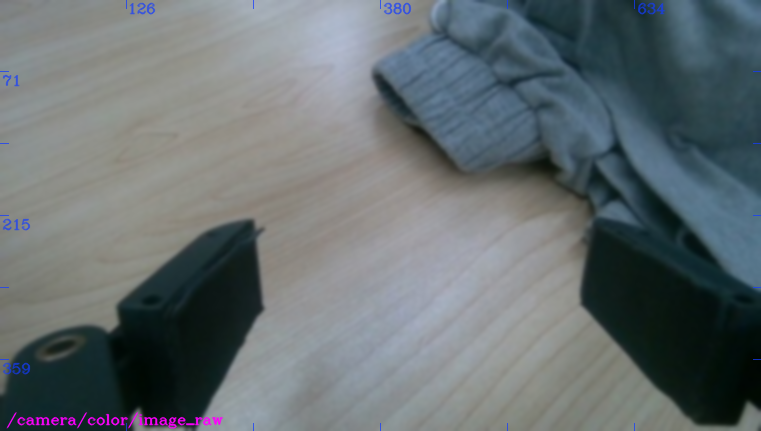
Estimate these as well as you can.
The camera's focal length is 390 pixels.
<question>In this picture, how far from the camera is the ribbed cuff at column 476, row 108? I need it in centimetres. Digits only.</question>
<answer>19.0</answer>
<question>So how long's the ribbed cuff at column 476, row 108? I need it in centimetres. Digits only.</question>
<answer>7.8</answer>
